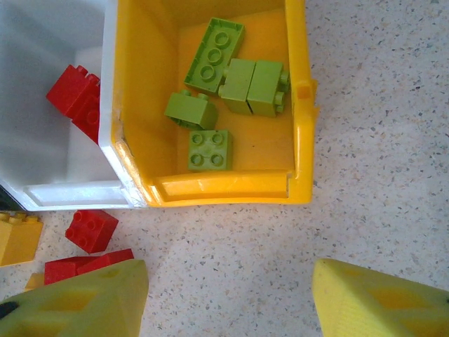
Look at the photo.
Suppose the image is mirrored across its horizontal midline. Is the orange-yellow brick at column 21, row 229 then right or left of centre?
Answer:
left
From the camera's view, which side of the orange-yellow brick at column 21, row 229 should you push, left or right, to slide it away from the lime green lego at column 220, row 45?
Answer:
right
